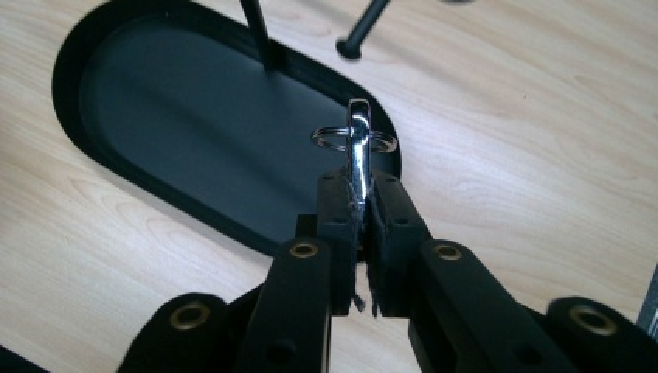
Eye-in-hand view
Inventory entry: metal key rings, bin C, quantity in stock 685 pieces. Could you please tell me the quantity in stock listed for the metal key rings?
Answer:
685 pieces.
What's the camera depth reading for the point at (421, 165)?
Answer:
29.1 cm
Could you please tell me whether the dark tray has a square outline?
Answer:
No, its ends are rounded.
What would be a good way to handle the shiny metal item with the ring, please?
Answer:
Keep a firm, steady grip on its smooth metal body so that it doesn't slip or twist.
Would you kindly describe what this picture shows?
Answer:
A black two-fingered gripper holds a shiny metal clip-like item with a ring attached, above a dark oblong tray on a light wood-grain surface.
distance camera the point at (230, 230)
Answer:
27.8 cm
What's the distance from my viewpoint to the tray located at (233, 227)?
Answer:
28.0 cm
